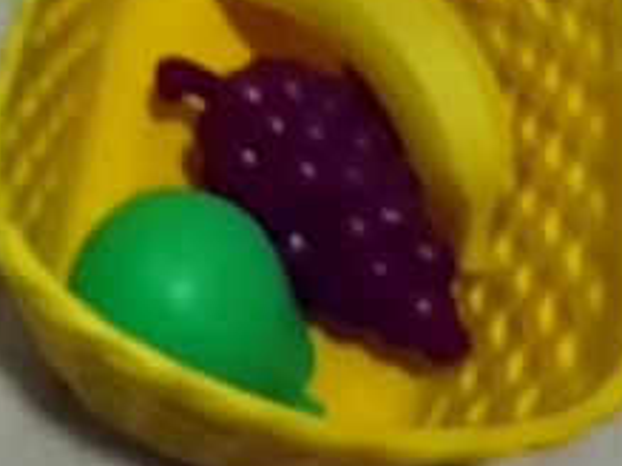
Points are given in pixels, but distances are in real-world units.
- distance between point (328, 24) and point (592, 186): 9.5 cm
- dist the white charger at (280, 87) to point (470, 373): white charger not found
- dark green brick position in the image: not visible
- distance point (336, 112) to the banana at (384, 41): 2.7 cm
- the green pear at (188, 285) range from camera: 28.6 cm
